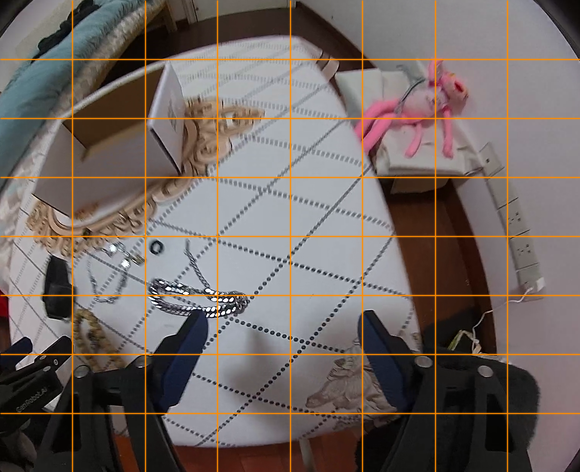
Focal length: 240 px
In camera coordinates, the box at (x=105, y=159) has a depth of 0.154 m.
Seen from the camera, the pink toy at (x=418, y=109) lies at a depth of 0.534 m.
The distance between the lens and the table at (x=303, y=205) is 0.204 m.
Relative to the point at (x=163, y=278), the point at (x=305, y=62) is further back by 0.102 m.
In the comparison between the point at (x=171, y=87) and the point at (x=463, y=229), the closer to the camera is the point at (x=171, y=87).
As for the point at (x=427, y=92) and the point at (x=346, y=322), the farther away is the point at (x=427, y=92).
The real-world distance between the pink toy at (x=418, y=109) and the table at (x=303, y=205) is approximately 0.594 m.
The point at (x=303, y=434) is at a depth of 0.141 m.
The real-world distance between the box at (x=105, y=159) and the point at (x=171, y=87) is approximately 0.102 m.
